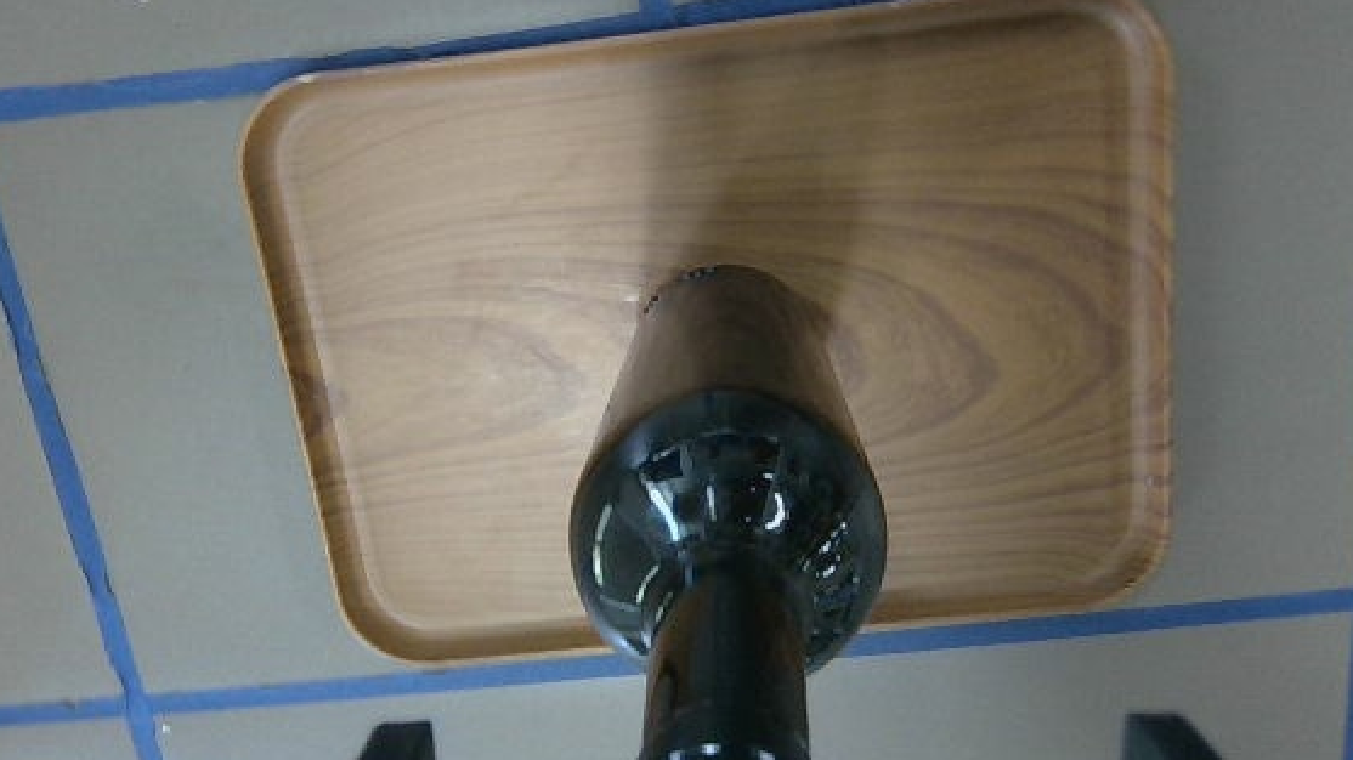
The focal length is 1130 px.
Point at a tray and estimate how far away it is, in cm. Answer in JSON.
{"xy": [946, 168], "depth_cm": 38.2}
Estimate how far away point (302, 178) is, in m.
0.387
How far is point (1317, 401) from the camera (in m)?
0.405
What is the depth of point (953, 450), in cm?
41.2
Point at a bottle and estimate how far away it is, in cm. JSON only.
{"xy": [729, 540], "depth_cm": 22.3}
